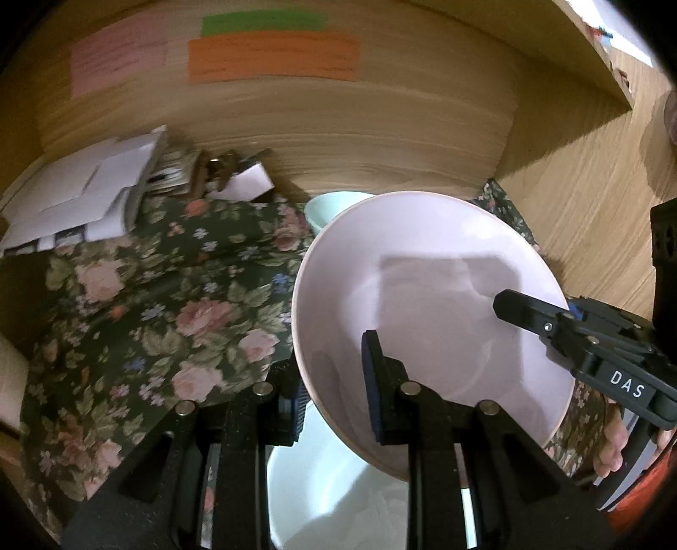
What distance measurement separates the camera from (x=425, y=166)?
390 millimetres

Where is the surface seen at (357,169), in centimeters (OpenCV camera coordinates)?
(2.8, -15.4, 36.6)

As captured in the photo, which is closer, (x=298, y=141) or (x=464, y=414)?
(x=464, y=414)

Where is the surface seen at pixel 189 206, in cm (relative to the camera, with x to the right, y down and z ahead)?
(-13.7, -6.1, 20.6)

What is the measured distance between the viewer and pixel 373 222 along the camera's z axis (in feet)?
0.463

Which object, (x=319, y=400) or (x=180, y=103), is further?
(x=180, y=103)

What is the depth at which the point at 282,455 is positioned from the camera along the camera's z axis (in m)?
0.133

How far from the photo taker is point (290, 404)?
74 mm

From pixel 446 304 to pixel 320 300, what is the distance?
0.288 ft

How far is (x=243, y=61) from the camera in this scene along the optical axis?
210 millimetres

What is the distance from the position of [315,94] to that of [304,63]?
4.6 centimetres

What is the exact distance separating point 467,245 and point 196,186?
0.246 meters

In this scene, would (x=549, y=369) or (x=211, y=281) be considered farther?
(x=211, y=281)

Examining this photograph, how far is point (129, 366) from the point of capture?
7.04 inches

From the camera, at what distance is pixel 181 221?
0.677ft

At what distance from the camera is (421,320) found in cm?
15.1

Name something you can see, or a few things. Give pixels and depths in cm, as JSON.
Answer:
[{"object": "large pink bowl", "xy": [423, 296], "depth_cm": 15.7}]

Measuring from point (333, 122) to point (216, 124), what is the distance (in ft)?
0.499
